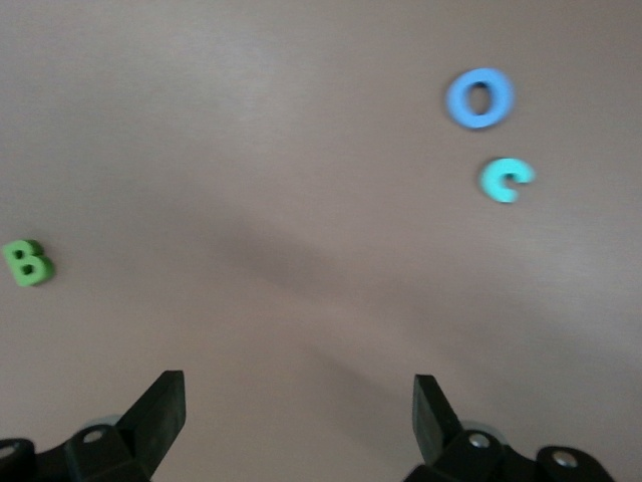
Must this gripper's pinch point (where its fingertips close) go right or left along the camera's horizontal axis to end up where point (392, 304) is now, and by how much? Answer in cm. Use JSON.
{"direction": "right", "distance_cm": 5.5}

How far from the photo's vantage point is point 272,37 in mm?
235

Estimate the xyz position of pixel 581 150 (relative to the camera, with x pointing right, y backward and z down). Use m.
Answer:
(0.152, -0.227, -0.056)

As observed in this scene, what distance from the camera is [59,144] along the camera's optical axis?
0.26 metres

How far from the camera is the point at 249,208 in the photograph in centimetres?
25.3

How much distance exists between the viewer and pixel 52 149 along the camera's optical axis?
0.26m

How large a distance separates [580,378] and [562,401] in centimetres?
1.9

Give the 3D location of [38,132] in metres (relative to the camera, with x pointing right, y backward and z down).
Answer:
(-0.192, -0.260, -0.076)

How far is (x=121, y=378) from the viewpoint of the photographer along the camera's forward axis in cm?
28.1

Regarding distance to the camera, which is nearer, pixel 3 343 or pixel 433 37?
pixel 433 37

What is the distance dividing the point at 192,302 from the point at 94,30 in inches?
7.32

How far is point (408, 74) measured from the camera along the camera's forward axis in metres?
0.23

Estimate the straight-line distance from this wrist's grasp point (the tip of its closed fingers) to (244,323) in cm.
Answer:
11.0

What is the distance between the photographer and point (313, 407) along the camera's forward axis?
0.27 meters

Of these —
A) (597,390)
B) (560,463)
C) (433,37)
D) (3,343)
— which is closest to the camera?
(560,463)

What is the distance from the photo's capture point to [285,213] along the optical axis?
251mm

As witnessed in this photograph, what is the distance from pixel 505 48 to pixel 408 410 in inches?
9.21

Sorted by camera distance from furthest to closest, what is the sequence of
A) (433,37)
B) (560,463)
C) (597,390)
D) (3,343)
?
(3,343)
(597,390)
(433,37)
(560,463)

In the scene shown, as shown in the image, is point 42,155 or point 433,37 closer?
point 433,37

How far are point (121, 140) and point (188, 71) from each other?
0.06 metres

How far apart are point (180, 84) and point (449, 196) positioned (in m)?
0.18

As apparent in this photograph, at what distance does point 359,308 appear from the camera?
0.26 m

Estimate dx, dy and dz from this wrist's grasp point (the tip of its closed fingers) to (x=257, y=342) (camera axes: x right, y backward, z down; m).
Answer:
(-0.035, -0.102, 0.005)

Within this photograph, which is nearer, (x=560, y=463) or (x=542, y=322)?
(x=560, y=463)

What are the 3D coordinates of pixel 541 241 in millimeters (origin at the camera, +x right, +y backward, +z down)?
(133, -237, -2)

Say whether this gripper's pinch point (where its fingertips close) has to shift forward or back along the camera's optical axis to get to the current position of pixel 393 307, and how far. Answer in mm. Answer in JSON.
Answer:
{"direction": "forward", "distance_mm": 89}

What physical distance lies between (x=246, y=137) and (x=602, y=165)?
0.21m
